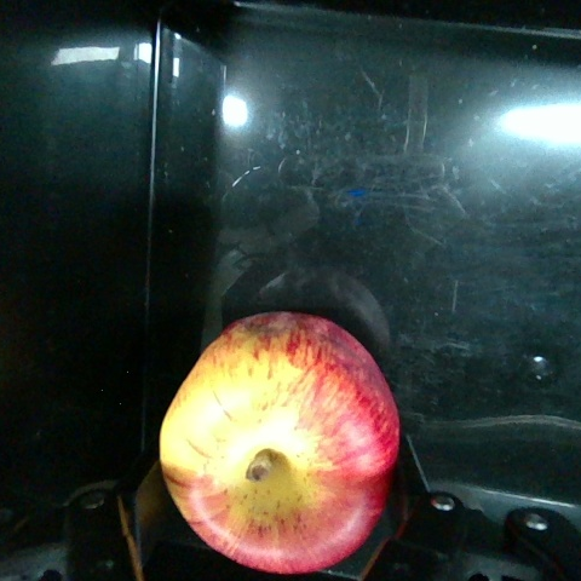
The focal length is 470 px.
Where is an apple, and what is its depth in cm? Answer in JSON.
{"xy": [279, 435], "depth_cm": 12.1}
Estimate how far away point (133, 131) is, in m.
0.157
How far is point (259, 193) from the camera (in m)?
0.167
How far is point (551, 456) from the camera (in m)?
0.177
